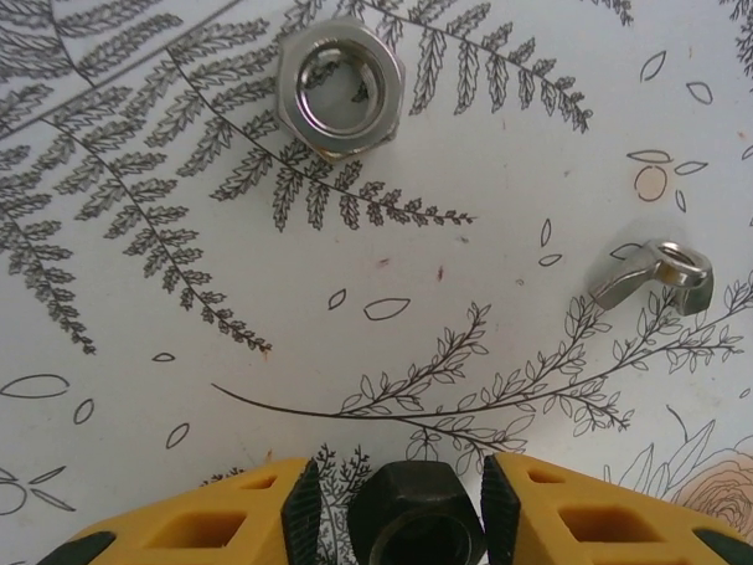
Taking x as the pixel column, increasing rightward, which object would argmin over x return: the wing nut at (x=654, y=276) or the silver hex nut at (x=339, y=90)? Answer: the silver hex nut
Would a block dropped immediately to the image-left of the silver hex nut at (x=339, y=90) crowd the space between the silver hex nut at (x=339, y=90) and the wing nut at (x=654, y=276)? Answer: no
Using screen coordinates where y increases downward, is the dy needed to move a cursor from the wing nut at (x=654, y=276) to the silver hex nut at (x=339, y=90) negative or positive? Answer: negative
